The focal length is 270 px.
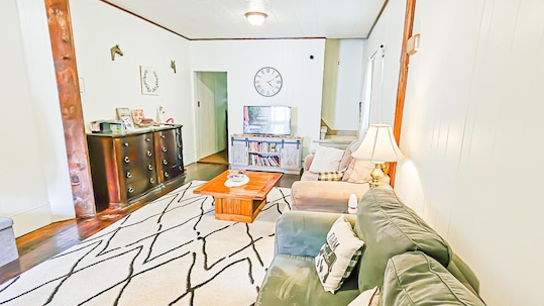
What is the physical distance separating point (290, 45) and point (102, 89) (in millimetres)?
3281

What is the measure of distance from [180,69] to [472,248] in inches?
214

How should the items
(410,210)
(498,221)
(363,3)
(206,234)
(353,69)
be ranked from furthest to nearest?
1. (353,69)
2. (363,3)
3. (206,234)
4. (410,210)
5. (498,221)

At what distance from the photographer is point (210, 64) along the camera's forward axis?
5.75 meters

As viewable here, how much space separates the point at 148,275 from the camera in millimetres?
2107

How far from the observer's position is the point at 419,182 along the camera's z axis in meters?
1.80

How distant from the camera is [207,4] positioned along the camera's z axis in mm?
3648

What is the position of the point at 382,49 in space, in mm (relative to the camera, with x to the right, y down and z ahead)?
(1369, -1271, 3356)

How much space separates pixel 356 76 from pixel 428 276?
5215mm

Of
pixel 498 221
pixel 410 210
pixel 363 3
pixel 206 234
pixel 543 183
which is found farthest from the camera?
pixel 363 3

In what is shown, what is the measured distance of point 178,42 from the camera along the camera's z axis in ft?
17.5

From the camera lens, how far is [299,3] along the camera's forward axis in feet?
11.4

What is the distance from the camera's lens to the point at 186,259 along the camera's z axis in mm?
2317

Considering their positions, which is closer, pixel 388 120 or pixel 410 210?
pixel 410 210

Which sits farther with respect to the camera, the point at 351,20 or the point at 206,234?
the point at 351,20

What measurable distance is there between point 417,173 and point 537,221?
1122mm

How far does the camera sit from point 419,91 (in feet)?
6.29

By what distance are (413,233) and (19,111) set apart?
11.4ft

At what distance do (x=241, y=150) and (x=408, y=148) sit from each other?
3.72 m

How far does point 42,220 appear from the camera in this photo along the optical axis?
9.70ft

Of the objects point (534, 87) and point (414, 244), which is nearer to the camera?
point (534, 87)

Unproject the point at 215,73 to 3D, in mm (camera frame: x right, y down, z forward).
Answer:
(-1329, -1896, 6685)

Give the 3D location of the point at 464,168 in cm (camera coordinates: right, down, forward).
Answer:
(88, 7, 120)
